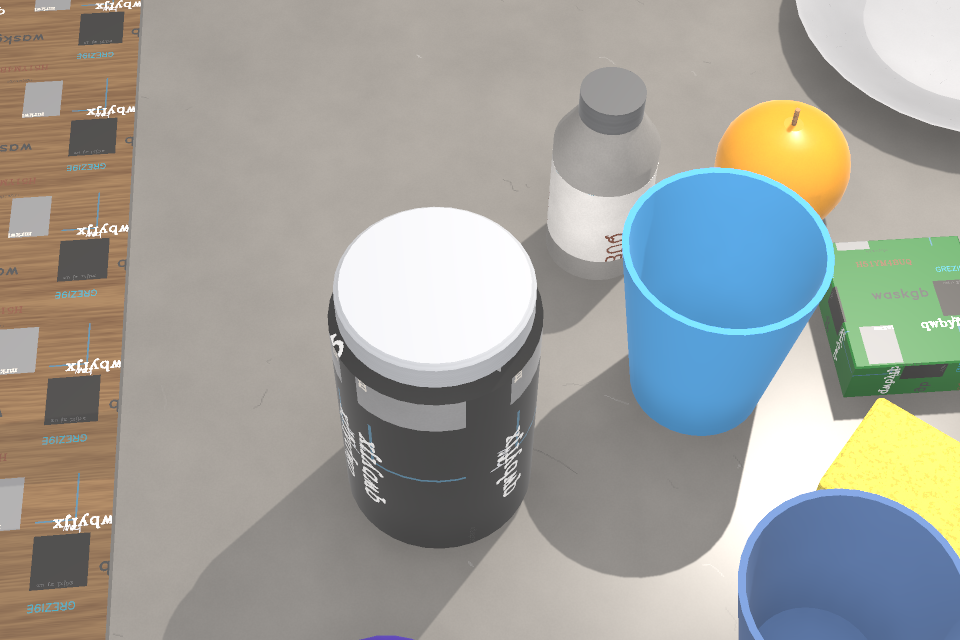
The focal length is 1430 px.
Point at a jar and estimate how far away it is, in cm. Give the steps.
Position in the image: (436, 373)
Endpoints: (334, 372), (537, 382)
Span in pixels = √((537 - 334)² + (382 - 372)²) = 203 px
Actual span ≈ 7.9 cm
Depth = focal length · actual span / span in pixels = 1430 · 7.9 / 203 = 55.7 cm
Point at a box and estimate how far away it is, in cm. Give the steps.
Position in the image: (895, 316)
Endpoints: (887, 240), (896, 393)
Span in pixels = √((896 - 887)² + (393 - 240)²) = 153 px
Actual span ≈ 7.7 cm
Depth = focal length · actual span / span in pixels = 1430 · 7.7 / 153 = 72.0 cm
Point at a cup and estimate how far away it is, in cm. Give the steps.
Position in the image: (721, 278)
Endpoints: (636, 400), (771, 180)
Span in pixels = √((771 - 636)² + (400 - 180)²) = 258 px
Actual span ≈ 12.0 cm
Depth = focal length · actual span / span in pixels = 1430 · 12.0 / 258 = 66.5 cm
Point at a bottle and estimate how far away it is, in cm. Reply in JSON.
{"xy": [599, 173], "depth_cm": 65.3}
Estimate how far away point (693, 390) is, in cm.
62.3
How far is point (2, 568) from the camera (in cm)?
127.6
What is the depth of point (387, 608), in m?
0.613
